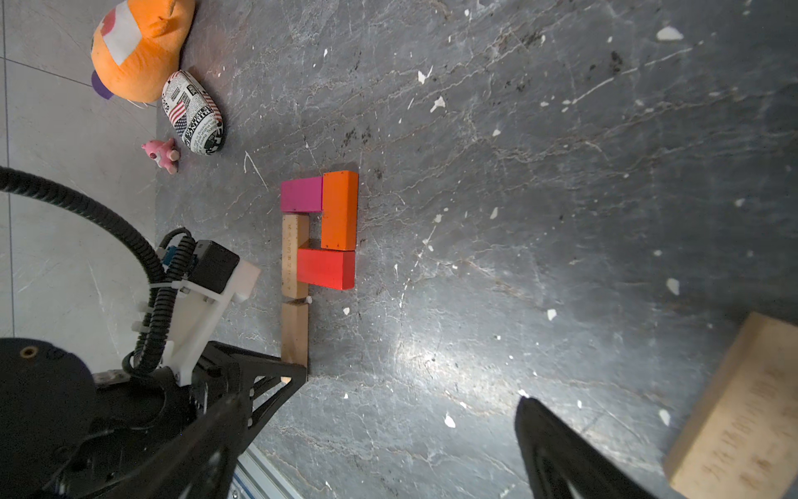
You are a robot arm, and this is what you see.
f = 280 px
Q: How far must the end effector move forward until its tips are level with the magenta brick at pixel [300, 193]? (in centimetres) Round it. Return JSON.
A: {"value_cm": 19}
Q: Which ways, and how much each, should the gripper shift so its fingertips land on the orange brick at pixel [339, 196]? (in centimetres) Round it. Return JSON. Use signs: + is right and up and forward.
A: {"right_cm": -4, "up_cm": 2, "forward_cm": 16}
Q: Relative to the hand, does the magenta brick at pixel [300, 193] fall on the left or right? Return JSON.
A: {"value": "left"}
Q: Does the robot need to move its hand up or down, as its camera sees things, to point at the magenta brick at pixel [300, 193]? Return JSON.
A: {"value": "up"}
